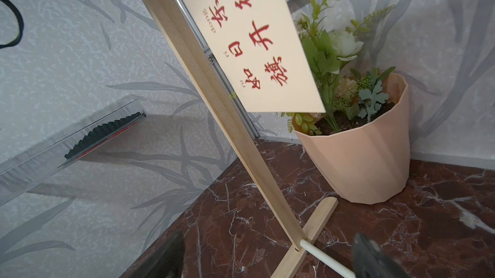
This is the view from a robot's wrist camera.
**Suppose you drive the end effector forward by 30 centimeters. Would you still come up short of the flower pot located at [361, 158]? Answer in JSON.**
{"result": false}

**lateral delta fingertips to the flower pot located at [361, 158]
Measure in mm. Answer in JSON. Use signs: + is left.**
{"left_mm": -145}

